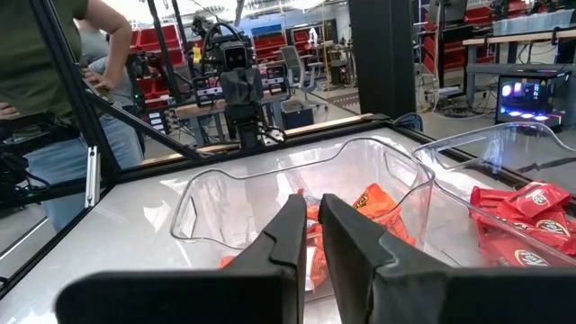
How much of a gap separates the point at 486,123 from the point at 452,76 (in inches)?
45.15

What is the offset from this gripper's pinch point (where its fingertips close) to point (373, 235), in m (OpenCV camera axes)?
(0.011, 0.000, -0.036)

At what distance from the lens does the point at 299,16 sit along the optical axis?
372.8cm

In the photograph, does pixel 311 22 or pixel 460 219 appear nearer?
pixel 460 219

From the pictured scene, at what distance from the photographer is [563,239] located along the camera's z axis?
0.873 ft

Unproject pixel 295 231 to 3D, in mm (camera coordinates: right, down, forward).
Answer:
(2, 18, 75)

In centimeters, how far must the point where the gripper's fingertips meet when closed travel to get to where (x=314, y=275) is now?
21.2

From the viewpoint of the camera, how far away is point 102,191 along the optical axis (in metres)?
0.65

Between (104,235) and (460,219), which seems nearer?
(460,219)

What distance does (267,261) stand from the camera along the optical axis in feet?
0.20

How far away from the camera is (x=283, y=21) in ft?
12.01

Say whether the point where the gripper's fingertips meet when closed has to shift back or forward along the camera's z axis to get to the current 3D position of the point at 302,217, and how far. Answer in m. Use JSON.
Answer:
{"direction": "back", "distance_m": 0.024}

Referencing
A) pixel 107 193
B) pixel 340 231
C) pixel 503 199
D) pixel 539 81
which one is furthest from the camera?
pixel 539 81

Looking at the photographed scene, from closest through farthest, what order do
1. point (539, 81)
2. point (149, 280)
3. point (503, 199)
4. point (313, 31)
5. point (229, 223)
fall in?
point (149, 280) → point (503, 199) → point (229, 223) → point (539, 81) → point (313, 31)

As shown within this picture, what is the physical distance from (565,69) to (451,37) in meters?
1.25

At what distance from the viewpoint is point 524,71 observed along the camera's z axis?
8.614ft

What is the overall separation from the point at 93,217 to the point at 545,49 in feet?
13.48

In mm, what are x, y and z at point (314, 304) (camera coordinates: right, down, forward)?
(26, 135, 277)

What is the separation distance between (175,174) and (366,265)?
665 millimetres

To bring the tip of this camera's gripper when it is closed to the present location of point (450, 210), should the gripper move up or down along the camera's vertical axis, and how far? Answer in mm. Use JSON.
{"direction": "down", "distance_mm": 43}

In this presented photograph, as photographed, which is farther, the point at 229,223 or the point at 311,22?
the point at 311,22

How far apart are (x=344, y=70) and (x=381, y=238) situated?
13.234ft

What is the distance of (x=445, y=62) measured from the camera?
3534 mm

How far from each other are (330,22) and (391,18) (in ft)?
7.73

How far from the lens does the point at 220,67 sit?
21.98 inches

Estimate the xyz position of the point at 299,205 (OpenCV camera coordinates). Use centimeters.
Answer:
(0.4, 1.4, 9.4)

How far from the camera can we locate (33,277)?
1.266ft
